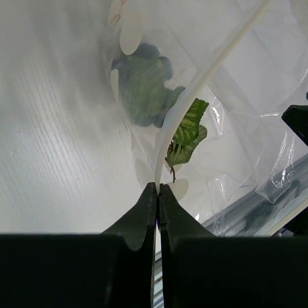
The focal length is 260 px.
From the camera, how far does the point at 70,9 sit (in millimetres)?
248

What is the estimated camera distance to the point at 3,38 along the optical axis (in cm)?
22.6

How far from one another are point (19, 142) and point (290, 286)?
0.891 ft

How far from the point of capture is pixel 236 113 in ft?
1.41

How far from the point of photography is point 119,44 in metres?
0.28

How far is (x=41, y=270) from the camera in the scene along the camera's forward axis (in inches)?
1.23

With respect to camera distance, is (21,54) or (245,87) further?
(245,87)

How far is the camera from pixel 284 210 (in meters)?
0.57

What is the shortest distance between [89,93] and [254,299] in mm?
278

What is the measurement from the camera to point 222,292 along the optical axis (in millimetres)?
29

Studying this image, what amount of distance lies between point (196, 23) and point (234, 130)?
0.19 meters

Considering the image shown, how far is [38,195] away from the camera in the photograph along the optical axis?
0.28 meters

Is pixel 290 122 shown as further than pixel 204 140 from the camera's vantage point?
No

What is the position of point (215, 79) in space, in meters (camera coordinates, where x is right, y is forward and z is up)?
(0.092, 0.382, 0.111)

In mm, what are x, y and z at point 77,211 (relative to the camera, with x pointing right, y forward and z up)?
(-92, 313, -69)

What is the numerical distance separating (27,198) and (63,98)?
4.38 inches

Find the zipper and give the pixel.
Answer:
(234, 41)

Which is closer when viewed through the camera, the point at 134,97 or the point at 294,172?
the point at 134,97
